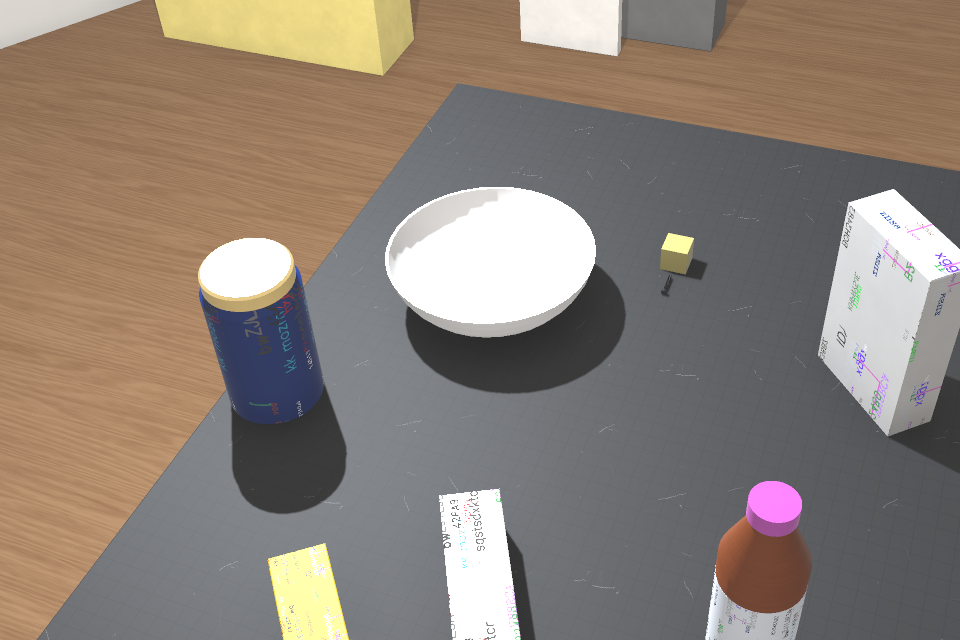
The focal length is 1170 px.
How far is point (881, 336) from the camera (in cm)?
89.0
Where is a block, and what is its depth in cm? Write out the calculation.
Pixel: (676, 253)
Edges: (673, 271), (680, 235)
Span in the image = √((680 − 673)² + (271 − 235)²) = 37 px
Real span ≈ 3.4 cm
Depth = focal length × real span / span in the image = 1170 × 3.4 / 37 = 107.5 cm
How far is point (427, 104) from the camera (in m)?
3.023
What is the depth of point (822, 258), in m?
1.082
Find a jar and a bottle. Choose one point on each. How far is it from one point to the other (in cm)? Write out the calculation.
Jar: at (261, 330), depth ≈ 89.2 cm
Bottle: at (761, 570), depth ≈ 67.9 cm
Difference across the image ≈ 35.7 cm
Depth difference = 89.2 − 67.9 = 21.3 cm
Distance = √(difference across the image² + depth difference²) = √(35.7² + 21.3²) = 41.6 cm
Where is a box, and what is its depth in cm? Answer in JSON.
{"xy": [892, 311], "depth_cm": 86.6}
